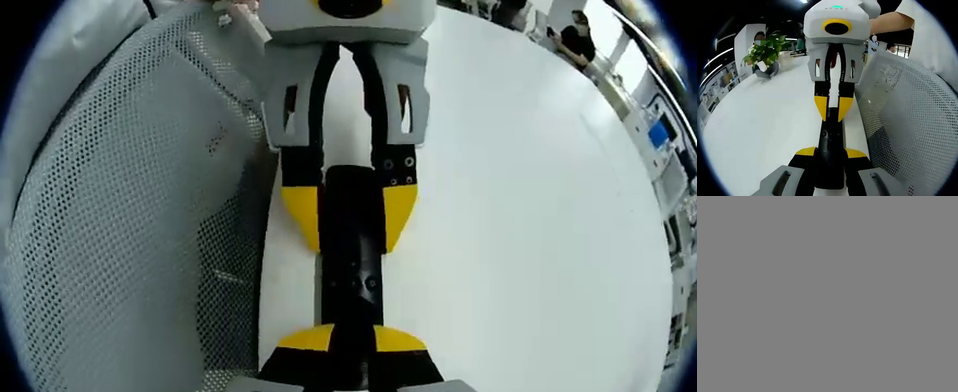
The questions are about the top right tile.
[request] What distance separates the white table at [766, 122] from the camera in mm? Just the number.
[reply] 158
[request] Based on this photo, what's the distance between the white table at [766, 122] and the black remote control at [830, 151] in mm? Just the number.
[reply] 165
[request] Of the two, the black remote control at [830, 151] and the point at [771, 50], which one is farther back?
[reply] point at [771, 50]
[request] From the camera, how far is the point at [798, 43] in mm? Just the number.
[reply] 1213
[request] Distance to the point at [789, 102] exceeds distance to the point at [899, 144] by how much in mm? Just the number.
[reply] 107
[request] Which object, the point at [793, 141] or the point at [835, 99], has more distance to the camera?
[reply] point at [835, 99]
